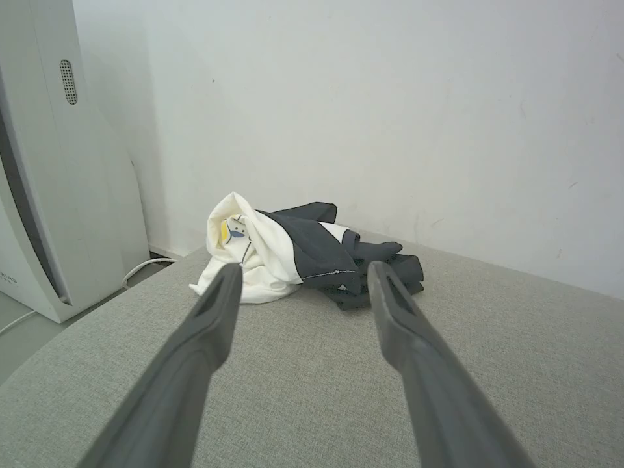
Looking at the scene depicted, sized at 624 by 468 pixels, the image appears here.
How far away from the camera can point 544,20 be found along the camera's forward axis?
19.36 inches

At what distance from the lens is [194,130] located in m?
0.871

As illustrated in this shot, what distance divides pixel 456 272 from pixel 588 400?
0.697ft

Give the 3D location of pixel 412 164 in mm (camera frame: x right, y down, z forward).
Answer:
(207, -144, 659)

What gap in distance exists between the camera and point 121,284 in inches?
38.58

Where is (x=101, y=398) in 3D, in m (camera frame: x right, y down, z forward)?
(-0.172, 0.135, 0.253)

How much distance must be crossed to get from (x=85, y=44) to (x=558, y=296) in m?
1.278

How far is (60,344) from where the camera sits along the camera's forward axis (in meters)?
0.312

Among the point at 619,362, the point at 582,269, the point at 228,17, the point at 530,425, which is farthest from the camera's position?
the point at 228,17

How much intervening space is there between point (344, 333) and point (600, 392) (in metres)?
0.227

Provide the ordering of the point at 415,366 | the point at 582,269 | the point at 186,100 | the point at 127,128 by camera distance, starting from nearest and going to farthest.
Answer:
the point at 415,366, the point at 582,269, the point at 186,100, the point at 127,128

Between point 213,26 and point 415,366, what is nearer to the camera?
point 415,366

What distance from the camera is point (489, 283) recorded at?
417 mm

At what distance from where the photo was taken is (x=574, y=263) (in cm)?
58.9

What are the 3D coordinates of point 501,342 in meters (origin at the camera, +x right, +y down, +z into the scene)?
(0.188, 0.107, 0.304)

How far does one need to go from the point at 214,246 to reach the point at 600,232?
2.173 feet

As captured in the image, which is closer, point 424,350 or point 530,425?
point 424,350

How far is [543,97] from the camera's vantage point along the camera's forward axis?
0.527m

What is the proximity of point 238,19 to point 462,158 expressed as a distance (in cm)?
56.5

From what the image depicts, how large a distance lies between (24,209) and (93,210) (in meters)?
0.147

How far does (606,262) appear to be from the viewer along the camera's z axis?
22.20 inches

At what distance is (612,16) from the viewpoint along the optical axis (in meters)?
0.453

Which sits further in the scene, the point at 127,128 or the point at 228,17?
the point at 127,128
